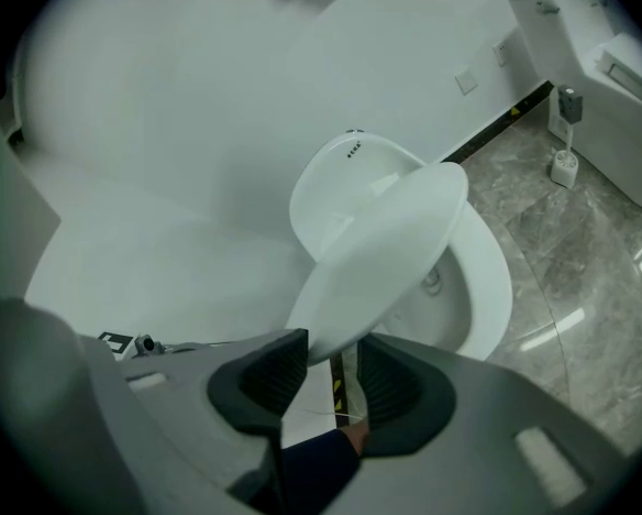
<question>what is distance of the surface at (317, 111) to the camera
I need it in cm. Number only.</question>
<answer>48.1</answer>
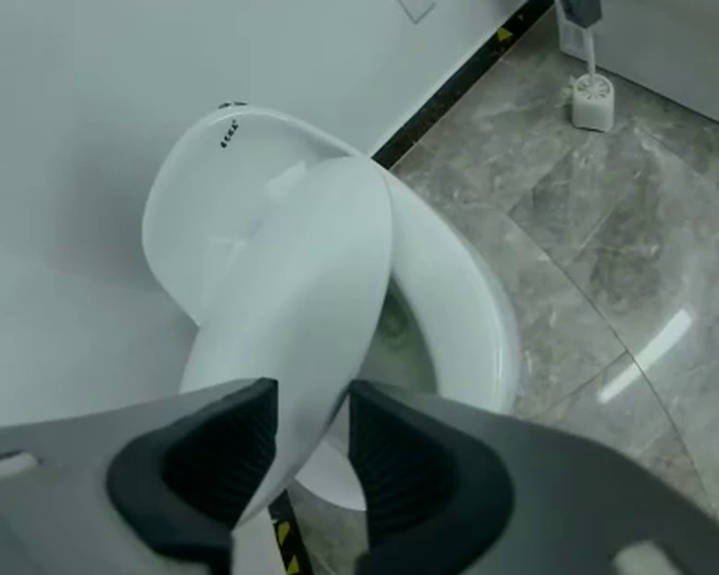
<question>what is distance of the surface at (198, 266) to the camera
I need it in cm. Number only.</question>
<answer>46.8</answer>
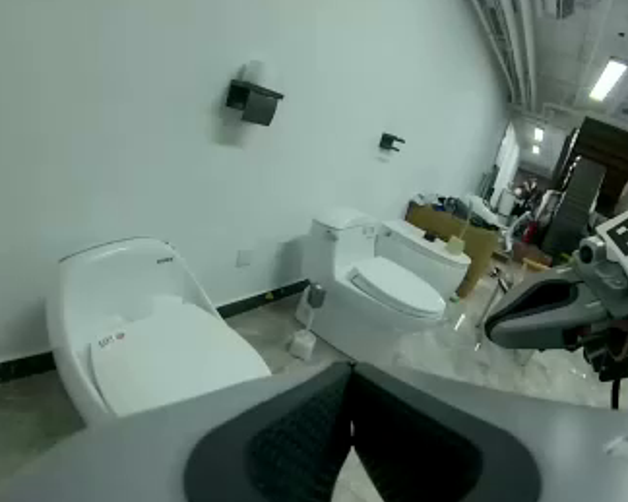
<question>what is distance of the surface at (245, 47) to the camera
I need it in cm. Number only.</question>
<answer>92.3</answer>
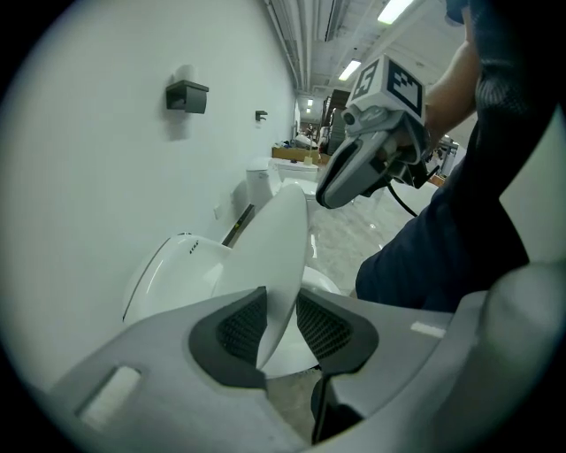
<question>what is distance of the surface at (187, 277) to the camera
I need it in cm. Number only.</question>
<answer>32.9</answer>
